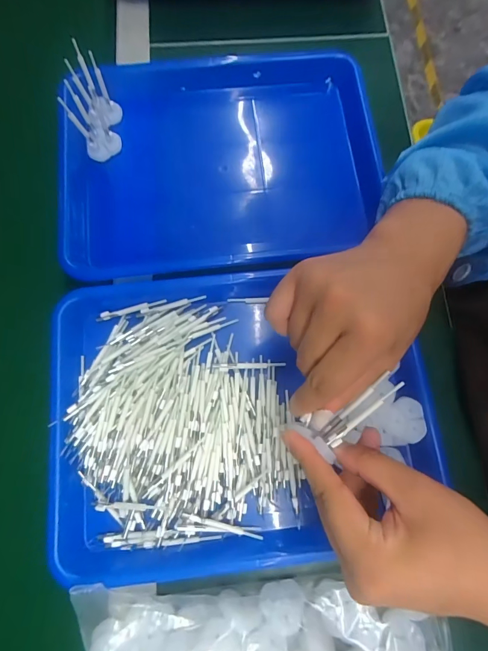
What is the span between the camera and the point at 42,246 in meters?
0.77

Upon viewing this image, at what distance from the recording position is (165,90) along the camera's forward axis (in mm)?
413

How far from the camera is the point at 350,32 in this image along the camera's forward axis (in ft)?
1.45

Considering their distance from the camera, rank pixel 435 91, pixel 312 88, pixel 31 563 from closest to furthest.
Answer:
pixel 312 88 < pixel 31 563 < pixel 435 91

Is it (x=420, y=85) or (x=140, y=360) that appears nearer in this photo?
(x=140, y=360)

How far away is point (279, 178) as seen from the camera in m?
0.41

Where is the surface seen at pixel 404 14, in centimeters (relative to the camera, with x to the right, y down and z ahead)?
(61.4, -119.0, 139.3)

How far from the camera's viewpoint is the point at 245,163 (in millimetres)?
407

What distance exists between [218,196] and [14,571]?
677mm

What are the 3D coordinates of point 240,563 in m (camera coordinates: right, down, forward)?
(-0.003, 0.190, 0.291)

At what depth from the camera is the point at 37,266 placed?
2.526 feet

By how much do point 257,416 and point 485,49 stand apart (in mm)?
1774

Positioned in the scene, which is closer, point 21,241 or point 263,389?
point 263,389

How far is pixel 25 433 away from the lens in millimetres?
734

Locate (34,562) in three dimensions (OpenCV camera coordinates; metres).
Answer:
(-0.357, 0.403, 0.621)

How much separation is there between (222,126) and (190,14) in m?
0.15

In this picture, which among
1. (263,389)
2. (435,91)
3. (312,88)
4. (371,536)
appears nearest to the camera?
(371,536)

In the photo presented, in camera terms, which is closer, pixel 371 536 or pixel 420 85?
pixel 371 536

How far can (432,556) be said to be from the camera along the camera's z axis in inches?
7.67

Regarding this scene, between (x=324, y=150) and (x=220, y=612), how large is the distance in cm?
46.1

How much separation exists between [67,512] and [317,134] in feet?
1.53

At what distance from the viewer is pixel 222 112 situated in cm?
42.8

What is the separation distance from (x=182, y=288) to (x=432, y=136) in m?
0.24
